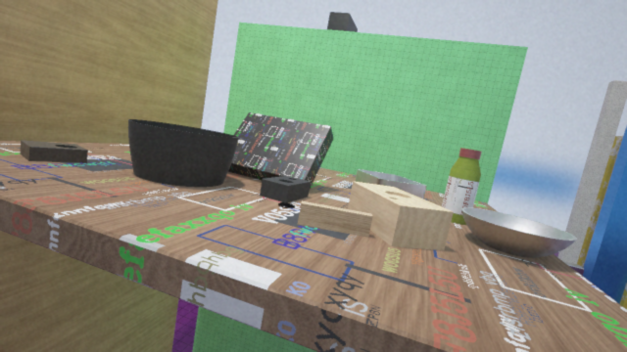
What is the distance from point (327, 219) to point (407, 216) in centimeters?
7.9
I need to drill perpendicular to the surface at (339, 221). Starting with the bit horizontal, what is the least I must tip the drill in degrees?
0
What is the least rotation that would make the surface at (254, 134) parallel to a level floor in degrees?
51
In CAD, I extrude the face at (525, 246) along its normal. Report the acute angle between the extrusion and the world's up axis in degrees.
49
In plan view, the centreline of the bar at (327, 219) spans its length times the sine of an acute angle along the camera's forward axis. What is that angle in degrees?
2
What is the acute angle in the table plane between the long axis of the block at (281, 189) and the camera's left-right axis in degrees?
67
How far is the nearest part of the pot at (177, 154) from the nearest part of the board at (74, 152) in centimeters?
5.8
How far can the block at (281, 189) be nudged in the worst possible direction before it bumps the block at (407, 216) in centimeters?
7.0
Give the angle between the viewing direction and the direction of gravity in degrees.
82
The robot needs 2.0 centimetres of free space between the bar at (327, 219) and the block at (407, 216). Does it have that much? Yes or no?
No.
